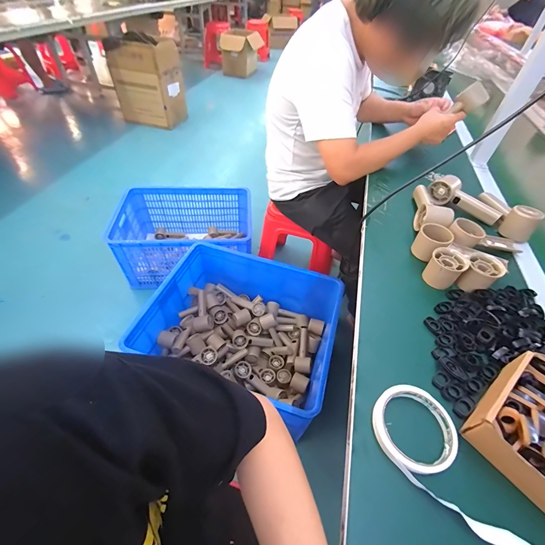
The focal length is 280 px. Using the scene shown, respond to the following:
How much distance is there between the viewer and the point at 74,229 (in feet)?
5.104

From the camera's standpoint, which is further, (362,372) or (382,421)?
(362,372)

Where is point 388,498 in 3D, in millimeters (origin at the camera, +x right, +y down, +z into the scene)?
(124, 243, 302)

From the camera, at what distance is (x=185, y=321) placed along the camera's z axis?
3.313ft

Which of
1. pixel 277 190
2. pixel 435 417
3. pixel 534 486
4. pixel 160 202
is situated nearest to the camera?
pixel 534 486

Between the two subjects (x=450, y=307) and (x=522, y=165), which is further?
(x=522, y=165)

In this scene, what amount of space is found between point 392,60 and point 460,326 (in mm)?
642

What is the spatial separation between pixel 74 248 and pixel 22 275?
0.281 metres

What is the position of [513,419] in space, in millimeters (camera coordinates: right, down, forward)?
(286, 175, 334)

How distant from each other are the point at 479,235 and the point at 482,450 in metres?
0.379

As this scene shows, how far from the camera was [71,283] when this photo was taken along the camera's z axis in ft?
5.488

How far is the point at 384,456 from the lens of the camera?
32.8 cm

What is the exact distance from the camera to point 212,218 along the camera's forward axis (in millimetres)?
1446

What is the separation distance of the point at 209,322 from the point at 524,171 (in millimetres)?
2448

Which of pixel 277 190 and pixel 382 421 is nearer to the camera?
pixel 382 421

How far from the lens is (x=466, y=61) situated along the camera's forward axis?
1508 mm

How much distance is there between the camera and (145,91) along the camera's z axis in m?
2.039

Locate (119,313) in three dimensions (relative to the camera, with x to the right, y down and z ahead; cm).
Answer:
(-101.5, 27.2, 186.0)

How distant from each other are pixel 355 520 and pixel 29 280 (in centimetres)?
189.3

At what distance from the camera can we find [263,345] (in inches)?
42.22

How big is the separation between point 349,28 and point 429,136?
0.325 m

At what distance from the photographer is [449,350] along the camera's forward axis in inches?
16.25

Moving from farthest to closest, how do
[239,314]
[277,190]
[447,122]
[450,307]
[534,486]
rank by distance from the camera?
[239,314]
[277,190]
[447,122]
[450,307]
[534,486]
